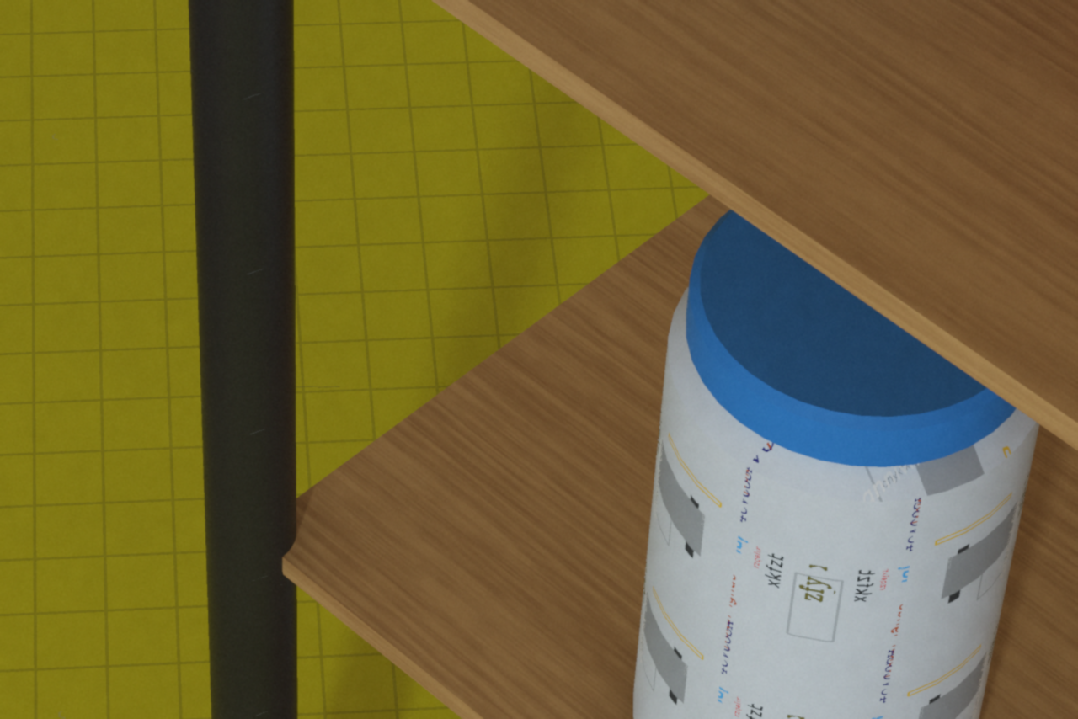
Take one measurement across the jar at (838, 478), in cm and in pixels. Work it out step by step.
Actual size: about 7.8 cm
Edge pixels: (656, 461), (1024, 497)
Size in the image = sqrt((1024 - 656)^2 + (497 - 461)^2) = 370 px
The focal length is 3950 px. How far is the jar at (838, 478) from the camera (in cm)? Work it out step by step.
Distance from the camera = focal length * actual size / size in the image = 3950 * 7.8 / 370 = 83.3 cm
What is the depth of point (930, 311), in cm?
70.8
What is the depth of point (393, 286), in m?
1.306
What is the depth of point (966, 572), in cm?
82.3
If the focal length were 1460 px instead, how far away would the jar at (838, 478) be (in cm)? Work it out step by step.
Distance from the camera = focal length * actual size / size in the image = 1460 * 7.8 / 370 = 30.8 cm
